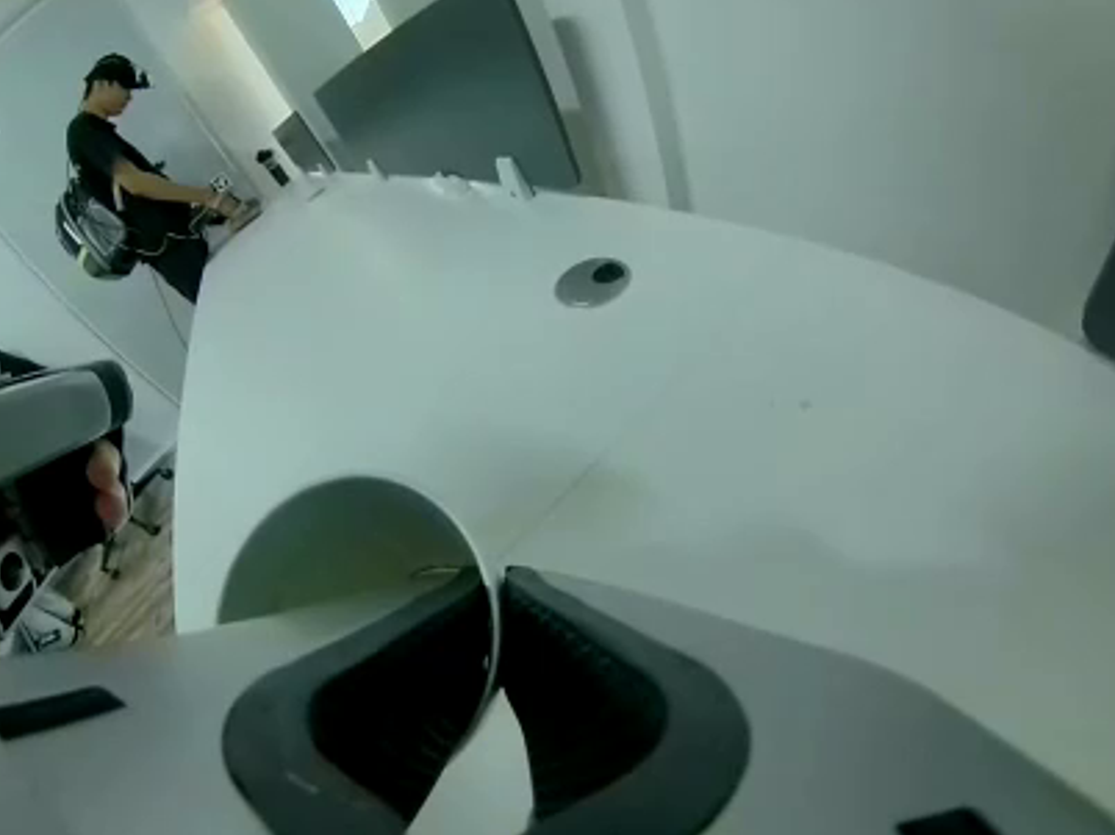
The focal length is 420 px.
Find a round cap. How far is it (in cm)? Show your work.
Location: (592, 284)
Edges: (558, 282), (628, 282)
Span in pixels = 628 − 558 = 70 px
True span ≈ 5.8 cm
Distance from the camera = focal length × true span / span in pixels = 420 × 5.8 / 70 = 34.8 cm
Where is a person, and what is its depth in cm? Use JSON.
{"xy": [131, 195], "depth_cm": 118.9}
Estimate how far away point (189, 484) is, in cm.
40.7
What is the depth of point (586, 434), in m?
0.24
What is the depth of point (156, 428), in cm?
203.2
